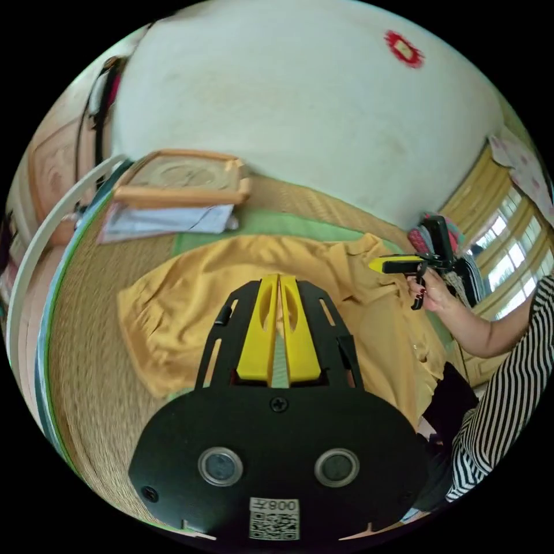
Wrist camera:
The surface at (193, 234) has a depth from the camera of 0.453 meters.
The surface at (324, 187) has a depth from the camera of 1.043 meters.
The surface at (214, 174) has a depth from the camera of 0.622 meters.
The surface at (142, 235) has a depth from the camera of 0.370 meters.
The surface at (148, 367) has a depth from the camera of 0.234 meters.
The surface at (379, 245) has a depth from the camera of 0.789 meters.
